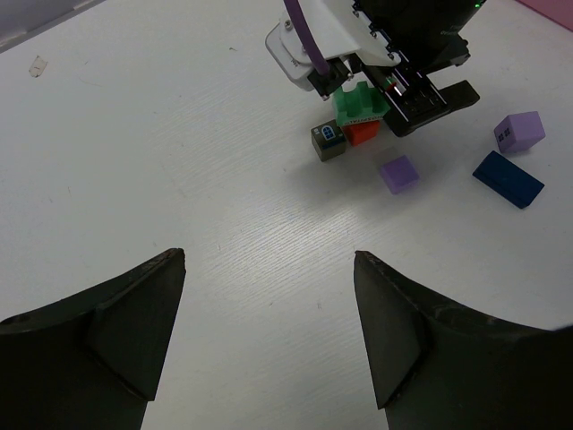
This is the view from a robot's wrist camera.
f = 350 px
the purple cube at (x=520, y=130) left-right relation to gripper:
Right
sideways offset of the blue block at (x=514, y=184) from fingertips:
Right by 24.1 cm
the green stepped block at (x=363, y=105) left or right of hand:
Right
the green stepped block at (x=363, y=105) forward distance from tips along the tool axis:
21.9 cm
